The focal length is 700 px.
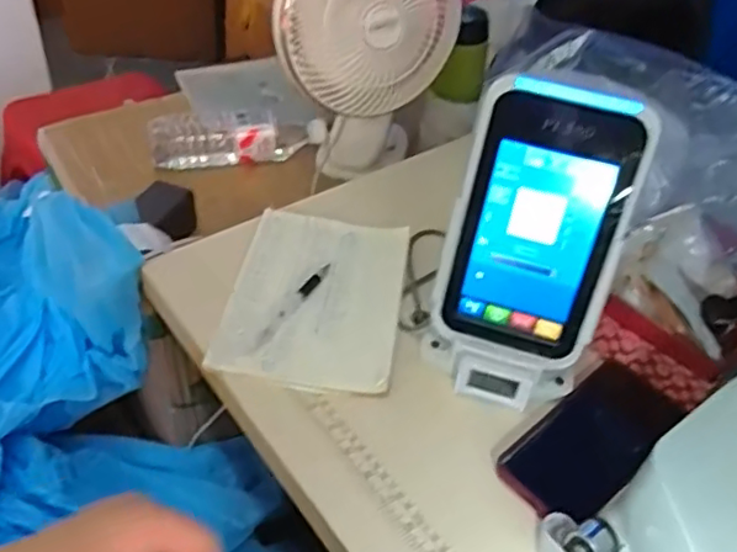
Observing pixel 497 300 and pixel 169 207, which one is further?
pixel 169 207

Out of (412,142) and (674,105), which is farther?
(412,142)

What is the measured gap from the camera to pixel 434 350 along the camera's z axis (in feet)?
2.031

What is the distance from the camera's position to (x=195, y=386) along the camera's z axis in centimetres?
85.6

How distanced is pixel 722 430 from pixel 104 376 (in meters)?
0.710

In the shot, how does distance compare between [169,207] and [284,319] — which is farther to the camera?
[169,207]

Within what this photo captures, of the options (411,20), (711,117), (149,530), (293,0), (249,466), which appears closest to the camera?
(149,530)

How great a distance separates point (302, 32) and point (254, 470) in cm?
56.6

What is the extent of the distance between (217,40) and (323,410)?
2110 millimetres

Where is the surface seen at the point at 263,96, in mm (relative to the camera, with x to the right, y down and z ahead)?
(-160, -272, 1064)

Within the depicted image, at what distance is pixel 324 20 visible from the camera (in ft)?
2.463

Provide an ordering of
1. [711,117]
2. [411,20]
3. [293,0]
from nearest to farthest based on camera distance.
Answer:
[711,117]
[293,0]
[411,20]

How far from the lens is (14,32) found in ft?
4.805

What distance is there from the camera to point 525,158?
0.528 meters

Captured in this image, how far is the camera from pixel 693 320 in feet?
2.185

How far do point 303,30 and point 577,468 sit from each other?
0.579 meters

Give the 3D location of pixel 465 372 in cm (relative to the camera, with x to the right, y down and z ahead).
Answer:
(8.2, 8.2, 59.4)

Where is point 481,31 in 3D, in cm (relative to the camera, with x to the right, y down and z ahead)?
(13.8, -29.9, 85.8)

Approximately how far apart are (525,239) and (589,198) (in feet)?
0.194

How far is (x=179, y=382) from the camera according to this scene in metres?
0.875

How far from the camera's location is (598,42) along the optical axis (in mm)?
701

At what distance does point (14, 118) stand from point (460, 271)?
3.295ft

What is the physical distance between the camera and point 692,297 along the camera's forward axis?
0.671 metres
